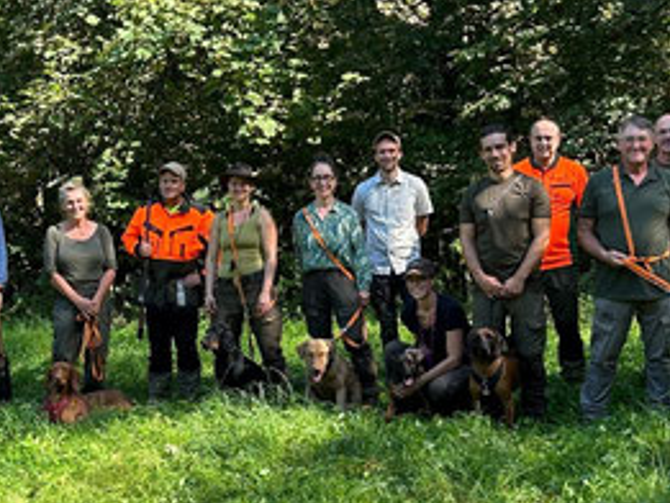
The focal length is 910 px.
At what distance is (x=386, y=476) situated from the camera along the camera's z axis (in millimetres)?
4438

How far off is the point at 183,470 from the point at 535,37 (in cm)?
783

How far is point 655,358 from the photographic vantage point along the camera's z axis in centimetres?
561

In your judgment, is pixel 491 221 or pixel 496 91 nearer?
pixel 491 221

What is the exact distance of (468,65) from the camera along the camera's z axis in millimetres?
11536

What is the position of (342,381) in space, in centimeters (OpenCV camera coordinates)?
(3, 84, 608)

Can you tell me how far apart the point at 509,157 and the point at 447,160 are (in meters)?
6.03

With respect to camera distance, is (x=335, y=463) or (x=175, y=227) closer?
(x=335, y=463)

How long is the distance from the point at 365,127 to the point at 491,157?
6494mm

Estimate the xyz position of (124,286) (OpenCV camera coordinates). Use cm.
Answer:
(-282, 46, 1199)

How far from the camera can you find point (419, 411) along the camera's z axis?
5731mm

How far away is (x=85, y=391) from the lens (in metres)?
6.53

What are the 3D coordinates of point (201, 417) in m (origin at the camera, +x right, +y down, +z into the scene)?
(-0.82, 1.00, 5.53)

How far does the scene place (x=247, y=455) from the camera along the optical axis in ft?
15.7

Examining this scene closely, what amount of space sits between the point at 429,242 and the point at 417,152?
180 centimetres

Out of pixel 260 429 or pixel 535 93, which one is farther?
pixel 535 93

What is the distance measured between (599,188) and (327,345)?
1.94 meters

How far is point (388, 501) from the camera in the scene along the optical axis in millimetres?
4064

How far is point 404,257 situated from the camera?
244 inches

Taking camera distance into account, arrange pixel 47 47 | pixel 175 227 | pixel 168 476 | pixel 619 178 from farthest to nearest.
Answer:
pixel 47 47 → pixel 175 227 → pixel 619 178 → pixel 168 476

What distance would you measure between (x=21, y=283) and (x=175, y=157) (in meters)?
3.12

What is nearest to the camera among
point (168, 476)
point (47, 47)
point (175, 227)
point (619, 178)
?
point (168, 476)

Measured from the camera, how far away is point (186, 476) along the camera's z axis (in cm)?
457
